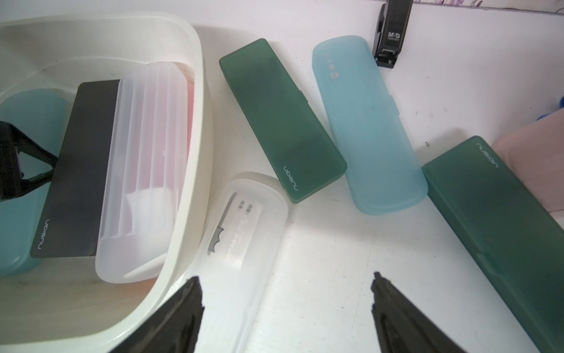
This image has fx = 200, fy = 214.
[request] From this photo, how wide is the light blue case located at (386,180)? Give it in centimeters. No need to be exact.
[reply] 8 centimeters.
